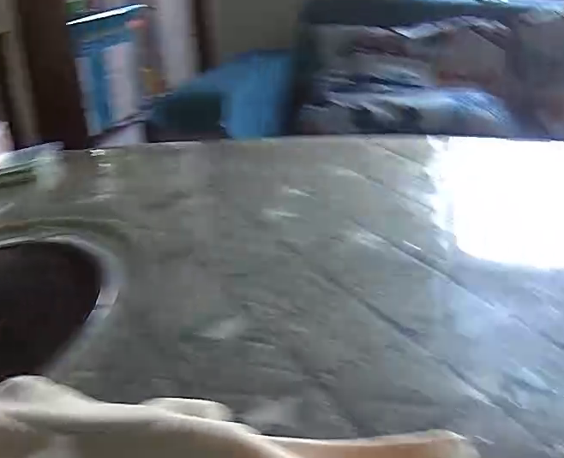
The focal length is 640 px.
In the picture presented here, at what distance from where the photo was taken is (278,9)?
214.4 centimetres

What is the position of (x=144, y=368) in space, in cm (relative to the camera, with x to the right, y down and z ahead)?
(-6.8, 6.5, 29.9)

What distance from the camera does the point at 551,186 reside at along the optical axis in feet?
1.496

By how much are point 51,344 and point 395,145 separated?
0.354 metres

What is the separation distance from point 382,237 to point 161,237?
0.153 metres

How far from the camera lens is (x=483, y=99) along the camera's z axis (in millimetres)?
1704

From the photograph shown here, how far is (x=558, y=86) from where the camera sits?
68.02 inches

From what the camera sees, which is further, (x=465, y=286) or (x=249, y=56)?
(x=249, y=56)

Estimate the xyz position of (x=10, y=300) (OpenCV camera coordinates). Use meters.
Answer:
(-0.182, 0.039, 0.397)

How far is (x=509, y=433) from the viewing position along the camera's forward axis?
226mm

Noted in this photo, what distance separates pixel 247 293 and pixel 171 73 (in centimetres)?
450.2

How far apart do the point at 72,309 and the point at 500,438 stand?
260 millimetres

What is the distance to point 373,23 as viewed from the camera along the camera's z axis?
1.954m

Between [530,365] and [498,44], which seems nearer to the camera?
[530,365]

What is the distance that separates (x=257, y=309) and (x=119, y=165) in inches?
13.45

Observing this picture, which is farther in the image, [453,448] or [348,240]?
[348,240]

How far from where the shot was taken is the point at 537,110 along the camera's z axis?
176.0 centimetres

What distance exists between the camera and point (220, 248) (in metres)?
0.412

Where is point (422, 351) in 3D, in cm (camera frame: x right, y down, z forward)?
(6.4, 5.6, 28.4)

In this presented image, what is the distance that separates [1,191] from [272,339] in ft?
1.413

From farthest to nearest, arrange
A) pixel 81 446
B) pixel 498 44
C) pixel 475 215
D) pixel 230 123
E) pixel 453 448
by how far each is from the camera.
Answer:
pixel 498 44
pixel 230 123
pixel 475 215
pixel 81 446
pixel 453 448

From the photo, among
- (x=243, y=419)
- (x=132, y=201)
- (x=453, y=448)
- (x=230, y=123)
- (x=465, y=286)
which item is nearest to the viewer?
(x=453, y=448)

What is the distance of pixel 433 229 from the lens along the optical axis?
402 mm
